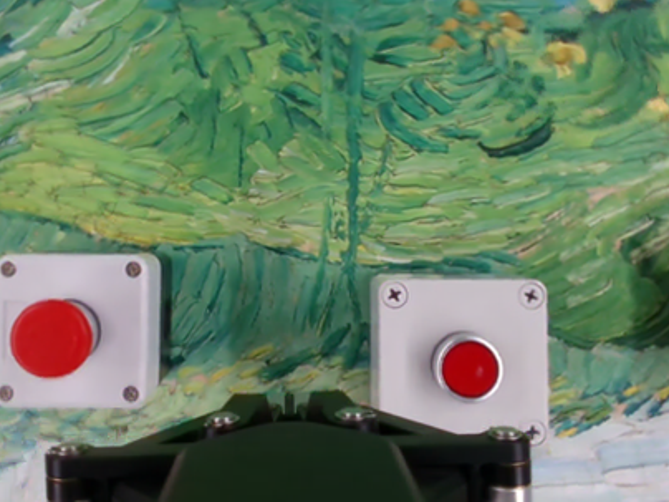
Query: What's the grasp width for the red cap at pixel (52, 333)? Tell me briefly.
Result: Something like 3.5 cm.
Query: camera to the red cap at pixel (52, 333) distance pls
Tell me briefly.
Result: About 32.3 cm.
